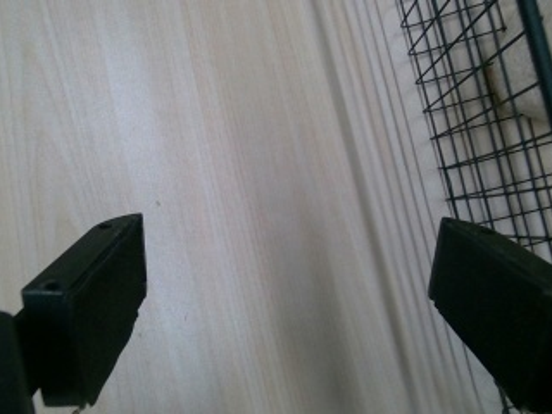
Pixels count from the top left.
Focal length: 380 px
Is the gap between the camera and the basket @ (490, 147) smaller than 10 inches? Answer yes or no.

Yes

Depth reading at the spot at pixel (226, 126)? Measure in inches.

Approximately 6.8 inches

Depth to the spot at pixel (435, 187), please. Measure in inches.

Approximately 6.7 inches

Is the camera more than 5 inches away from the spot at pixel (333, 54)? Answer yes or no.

Yes

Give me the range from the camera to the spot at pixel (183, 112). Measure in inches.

Approximately 6.8 inches

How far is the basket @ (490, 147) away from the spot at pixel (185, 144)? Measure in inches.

Approximately 5.4 inches

